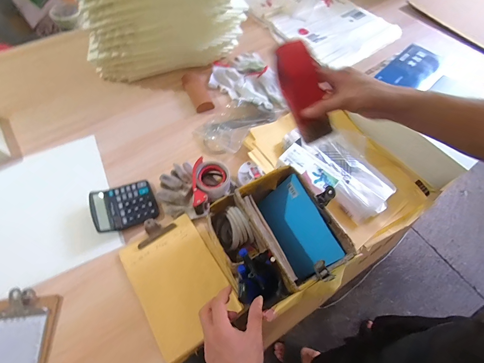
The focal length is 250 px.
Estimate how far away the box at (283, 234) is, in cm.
52.4
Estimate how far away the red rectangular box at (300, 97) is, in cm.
42.1
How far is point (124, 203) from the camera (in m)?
0.616
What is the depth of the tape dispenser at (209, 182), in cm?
64.9
